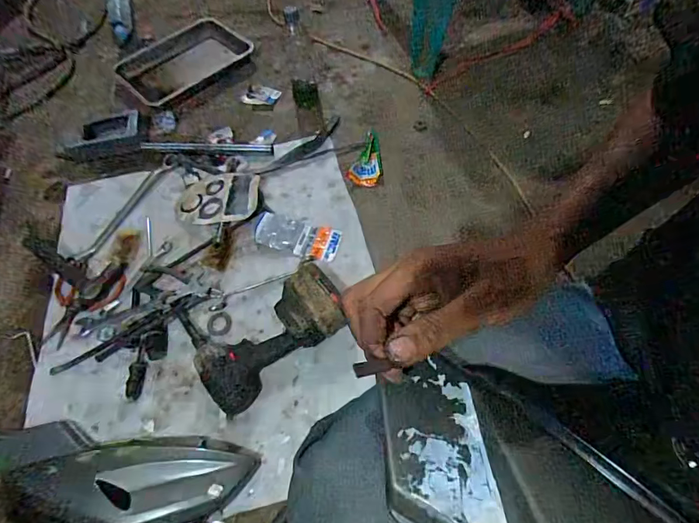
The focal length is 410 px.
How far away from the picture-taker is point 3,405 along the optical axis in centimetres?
69.7

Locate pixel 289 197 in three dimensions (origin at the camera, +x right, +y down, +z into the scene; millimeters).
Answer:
(-132, -142, 905)

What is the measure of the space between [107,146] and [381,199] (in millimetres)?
676

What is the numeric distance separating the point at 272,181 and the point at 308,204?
0.367 ft

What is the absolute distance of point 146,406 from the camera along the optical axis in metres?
0.698

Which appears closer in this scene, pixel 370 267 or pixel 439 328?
pixel 439 328

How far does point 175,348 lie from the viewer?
73.6 centimetres

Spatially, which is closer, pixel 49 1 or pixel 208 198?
pixel 208 198

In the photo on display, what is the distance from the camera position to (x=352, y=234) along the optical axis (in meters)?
0.835

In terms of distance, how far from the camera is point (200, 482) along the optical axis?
596 millimetres

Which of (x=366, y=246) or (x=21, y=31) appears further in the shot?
(x=21, y=31)

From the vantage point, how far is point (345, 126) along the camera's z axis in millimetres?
1039

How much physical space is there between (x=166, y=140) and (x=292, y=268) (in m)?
0.516

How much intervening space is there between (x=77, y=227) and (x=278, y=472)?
2.233 ft

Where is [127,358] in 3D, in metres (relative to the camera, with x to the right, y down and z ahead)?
(-0.397, 0.173, 0.733)

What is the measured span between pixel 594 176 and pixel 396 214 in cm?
41.5

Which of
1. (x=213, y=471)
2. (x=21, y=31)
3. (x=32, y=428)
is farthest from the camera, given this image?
(x=21, y=31)

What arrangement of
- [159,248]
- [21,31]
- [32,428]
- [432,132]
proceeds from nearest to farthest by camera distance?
1. [32,428]
2. [159,248]
3. [432,132]
4. [21,31]

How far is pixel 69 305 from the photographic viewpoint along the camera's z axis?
2.577 ft

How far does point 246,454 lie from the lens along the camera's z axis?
638mm

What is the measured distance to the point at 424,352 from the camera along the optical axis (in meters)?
0.253

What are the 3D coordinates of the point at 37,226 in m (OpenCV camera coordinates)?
(-0.661, -0.075, 0.871)

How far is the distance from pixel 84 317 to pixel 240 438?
0.387 meters
